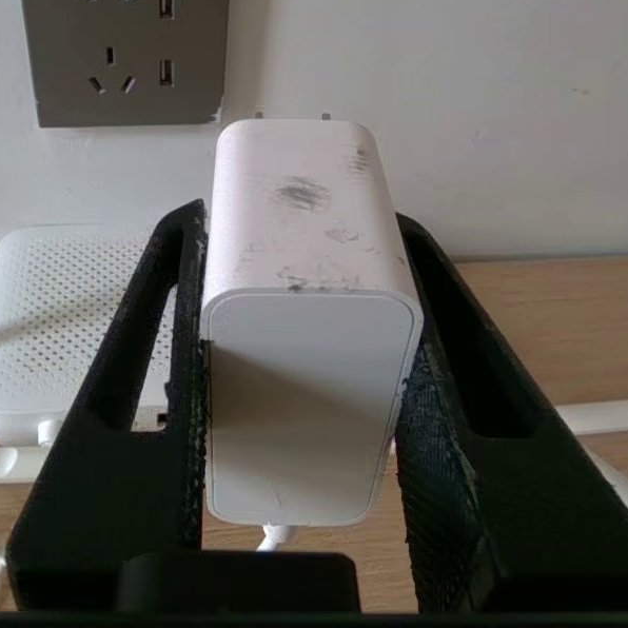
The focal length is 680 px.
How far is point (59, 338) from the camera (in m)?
0.310
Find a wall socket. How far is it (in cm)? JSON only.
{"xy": [124, 26], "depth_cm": 28.7}
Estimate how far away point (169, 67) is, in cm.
30.5
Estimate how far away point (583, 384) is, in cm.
33.4
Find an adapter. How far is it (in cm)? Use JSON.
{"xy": [306, 332], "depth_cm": 9.3}
